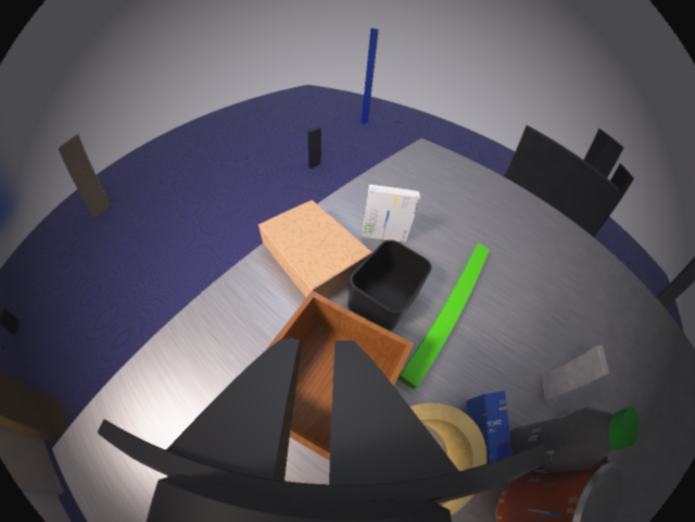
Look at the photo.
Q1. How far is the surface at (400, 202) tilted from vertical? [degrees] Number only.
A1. 0

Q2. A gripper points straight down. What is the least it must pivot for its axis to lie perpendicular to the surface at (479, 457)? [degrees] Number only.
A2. 0

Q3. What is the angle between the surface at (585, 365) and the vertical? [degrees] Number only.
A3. 0

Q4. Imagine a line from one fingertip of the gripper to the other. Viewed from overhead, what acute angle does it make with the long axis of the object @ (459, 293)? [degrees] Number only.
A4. 51

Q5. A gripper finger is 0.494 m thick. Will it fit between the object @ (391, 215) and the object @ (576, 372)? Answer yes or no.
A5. no

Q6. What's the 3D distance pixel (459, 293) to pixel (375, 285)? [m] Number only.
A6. 0.103

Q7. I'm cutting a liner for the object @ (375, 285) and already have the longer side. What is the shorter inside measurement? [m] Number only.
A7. 0.058

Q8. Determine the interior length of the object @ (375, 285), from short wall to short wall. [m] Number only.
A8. 0.077

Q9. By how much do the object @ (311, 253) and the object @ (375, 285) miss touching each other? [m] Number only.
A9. 0.004

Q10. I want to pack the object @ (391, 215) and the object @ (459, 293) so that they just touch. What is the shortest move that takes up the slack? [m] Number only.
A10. 0.089

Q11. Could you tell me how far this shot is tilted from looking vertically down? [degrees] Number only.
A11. 39

